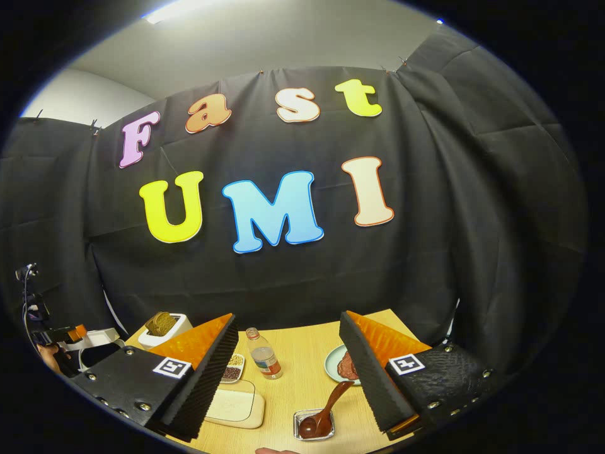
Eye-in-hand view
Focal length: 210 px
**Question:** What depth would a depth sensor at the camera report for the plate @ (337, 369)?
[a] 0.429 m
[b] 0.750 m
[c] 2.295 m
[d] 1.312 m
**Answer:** [a] 0.429 m

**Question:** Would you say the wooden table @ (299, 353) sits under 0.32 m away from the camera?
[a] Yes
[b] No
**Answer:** [b] No

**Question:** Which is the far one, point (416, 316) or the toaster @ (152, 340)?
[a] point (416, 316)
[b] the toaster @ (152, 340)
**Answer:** [a] point (416, 316)

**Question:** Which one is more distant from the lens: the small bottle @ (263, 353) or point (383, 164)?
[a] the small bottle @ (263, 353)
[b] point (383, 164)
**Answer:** [b] point (383, 164)

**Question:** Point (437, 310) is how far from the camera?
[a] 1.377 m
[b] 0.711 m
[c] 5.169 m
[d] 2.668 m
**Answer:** [b] 0.711 m

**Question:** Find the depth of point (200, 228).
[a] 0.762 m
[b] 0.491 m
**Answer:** [a] 0.762 m

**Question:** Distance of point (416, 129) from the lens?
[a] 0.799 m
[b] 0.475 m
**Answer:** [a] 0.799 m

